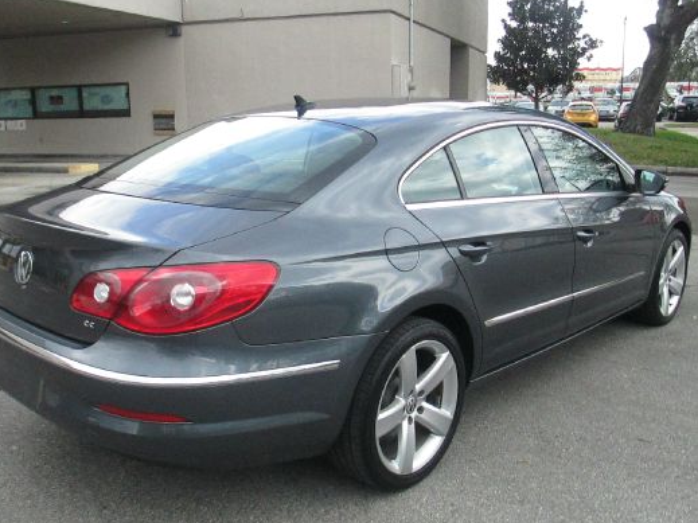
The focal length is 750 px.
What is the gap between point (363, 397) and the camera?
2.71m

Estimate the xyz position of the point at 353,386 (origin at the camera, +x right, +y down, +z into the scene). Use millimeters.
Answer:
(14, 446, 2675)

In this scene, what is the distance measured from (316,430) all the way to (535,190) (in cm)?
178

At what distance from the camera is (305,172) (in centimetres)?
299

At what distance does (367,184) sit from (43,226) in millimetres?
1231

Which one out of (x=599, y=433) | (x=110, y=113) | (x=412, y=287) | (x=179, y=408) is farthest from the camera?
(x=110, y=113)

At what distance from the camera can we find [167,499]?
2.88 m

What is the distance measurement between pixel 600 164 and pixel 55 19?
18297 mm

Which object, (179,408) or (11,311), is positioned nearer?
(179,408)

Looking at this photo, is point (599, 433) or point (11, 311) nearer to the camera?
point (11, 311)

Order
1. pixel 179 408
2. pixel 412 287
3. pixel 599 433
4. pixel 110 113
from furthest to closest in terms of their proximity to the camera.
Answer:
pixel 110 113, pixel 599 433, pixel 412 287, pixel 179 408

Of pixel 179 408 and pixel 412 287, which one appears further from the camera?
pixel 412 287

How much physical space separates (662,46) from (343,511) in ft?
71.7

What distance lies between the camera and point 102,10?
17.7m

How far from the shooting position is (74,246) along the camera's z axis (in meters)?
2.58

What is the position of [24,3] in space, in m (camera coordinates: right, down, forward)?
(-7.29, -5.81, 16.61)

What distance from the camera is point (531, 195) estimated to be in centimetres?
366

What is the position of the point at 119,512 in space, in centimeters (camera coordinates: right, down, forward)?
(-85, 93, 278)

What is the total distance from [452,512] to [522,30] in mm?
40414

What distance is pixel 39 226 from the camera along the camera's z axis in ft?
9.08

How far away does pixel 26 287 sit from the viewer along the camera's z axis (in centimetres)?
275

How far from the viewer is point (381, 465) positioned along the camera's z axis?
2.83m

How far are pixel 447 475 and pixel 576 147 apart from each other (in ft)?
6.73
